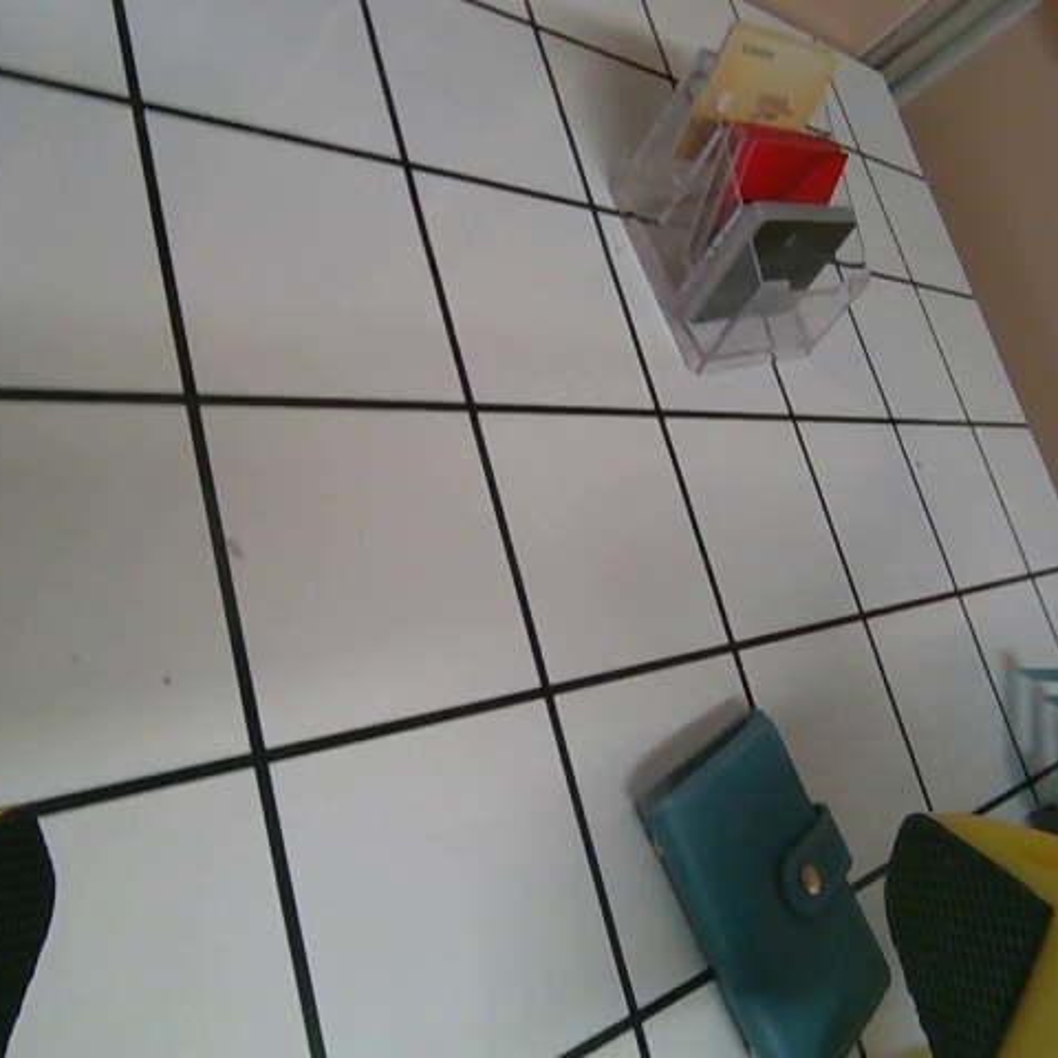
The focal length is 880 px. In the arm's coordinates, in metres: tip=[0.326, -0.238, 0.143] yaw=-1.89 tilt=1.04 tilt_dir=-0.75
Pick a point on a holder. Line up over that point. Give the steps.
Holder: at (748, 865)
Spot straight below the gripper: (120, 895)
Error right in the image ≈ 0.194 m
Error up in the image ≈ 0.015 m
Image right, in the arm's axes = (cos(yaw), sin(yaw)) = (cos(-1.89), sin(-1.89)) = (-0.314, -0.949)
Image up, in the arm's axes = (-sin(yaw), cos(yaw)) = (0.949, -0.314)
Move = error right * image right + error up * image up = 0.194 * (-0.314, -0.949) + 0.015 * (0.949, -0.314) = (-0.047, -0.189) m
Target = tip + move = (0.326, -0.238) + (-0.047, -0.189) = (0.279, -0.427) m
Distance to move = sqrt((-0.047)^2 + (-0.189)^2) = 0.195 m
Already lined up (within 0.02 m)? 0.195 >= 0.02, so no
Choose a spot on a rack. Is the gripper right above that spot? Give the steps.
Rack: at (748, 336)
Spot straight below the gripper: (120, 895)
Error right in the image ≈ 0.232 m
Error up in the image ≈ 0.241 m
Image right, in the arm's axes = (cos(yaw), sin(yaw)) = (cos(-1.89), sin(-1.89)) = (-0.314, -0.949)
Image up, in the arm's axes = (-sin(yaw), cos(yaw)) = (0.949, -0.314)
Move = error right * image right + error up * image up = 0.232 * (-0.314, -0.949) + 0.241 * (0.949, -0.314) = (0.156, -0.296) m
Target = tip + move = (0.326, -0.238) + (0.156, -0.296) = (0.482, -0.534) m
Distance to move = sqrt(0.156^2 + (-0.296)^2) = 0.335 m
Lined up (within 0.02 m)? 0.335 >= 0.02, so no
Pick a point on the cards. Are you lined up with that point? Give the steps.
Cards: at (779, 168)
Spot straight below the gripper: (120, 895)
Error right in the image ≈ 0.215 m
Error up in the image ≈ 0.297 m
Image right, in the arm's axes = (cos(yaw), sin(yaw)) = (cos(-1.89), sin(-1.89)) = (-0.314, -0.949)
Image up, in the arm's axes = (-sin(yaw), cos(yaw)) = (0.949, -0.314)
Move = error right * image right + error up * image up = 0.215 * (-0.314, -0.949) + 0.297 * (0.949, -0.314) = (0.214, -0.297) m
Target = tip + move = (0.326, -0.238) + (0.214, -0.297) = (0.540, -0.535) m
Distance to move = sqrt(0.214^2 + (-0.297)^2) = 0.366 m
Lined up (within 0.02 m)? 0.366 >= 0.02, so no
